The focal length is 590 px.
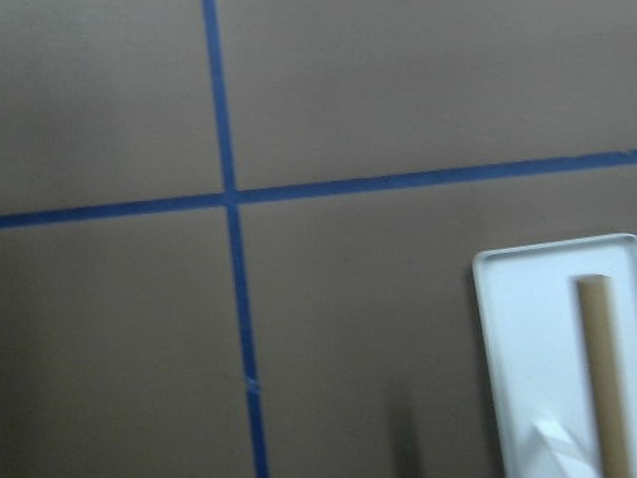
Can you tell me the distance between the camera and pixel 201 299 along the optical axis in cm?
44.5

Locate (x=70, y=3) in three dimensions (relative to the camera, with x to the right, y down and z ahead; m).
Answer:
(-0.191, -0.181, 0.446)

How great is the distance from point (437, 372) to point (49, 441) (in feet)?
1.02

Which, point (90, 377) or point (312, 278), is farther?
point (90, 377)

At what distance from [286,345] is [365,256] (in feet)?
0.29

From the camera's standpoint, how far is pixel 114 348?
0.46 m

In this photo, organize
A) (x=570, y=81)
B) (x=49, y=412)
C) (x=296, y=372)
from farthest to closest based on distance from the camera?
(x=49, y=412), (x=296, y=372), (x=570, y=81)

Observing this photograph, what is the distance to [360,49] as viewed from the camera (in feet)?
1.37

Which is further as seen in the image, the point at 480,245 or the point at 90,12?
the point at 90,12

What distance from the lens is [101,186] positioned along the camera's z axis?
0.45 m

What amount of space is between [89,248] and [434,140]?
27.3 centimetres

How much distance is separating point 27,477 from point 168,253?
219mm

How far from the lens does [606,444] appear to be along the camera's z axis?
26.7cm

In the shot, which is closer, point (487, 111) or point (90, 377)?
point (487, 111)

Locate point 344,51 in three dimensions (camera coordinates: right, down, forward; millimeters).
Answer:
(19, -135, 420)

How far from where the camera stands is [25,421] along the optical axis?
1.542 ft

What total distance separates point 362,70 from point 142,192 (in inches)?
7.41

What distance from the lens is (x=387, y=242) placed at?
1.389 feet

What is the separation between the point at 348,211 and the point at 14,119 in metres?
0.27

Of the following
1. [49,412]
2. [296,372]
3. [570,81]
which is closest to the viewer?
[570,81]

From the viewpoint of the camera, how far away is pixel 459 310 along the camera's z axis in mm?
419

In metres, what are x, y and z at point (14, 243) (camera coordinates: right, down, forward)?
(-0.240, 0.003, 0.463)

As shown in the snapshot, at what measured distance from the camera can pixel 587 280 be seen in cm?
26.6
